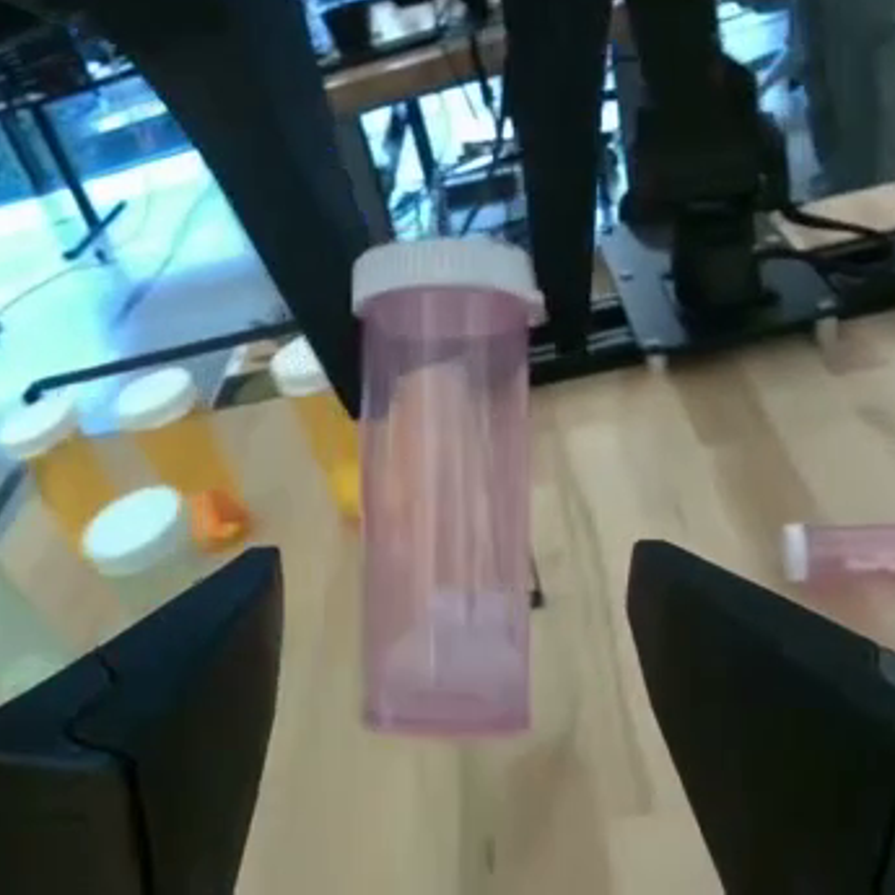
How far into the scene is the translucent pink white-capped bottle located at (x=444, y=491), counting from the camera? Answer in centimeters.
10.1 cm.
how wide would u say the translucent pink white-capped bottle located at (x=444, y=491) is
Answer in centimeters.
2.1 cm.
I'd like the real length of the translucent pink white-capped bottle located at (x=444, y=491), please. Answer in centimeters.
6.1 cm.
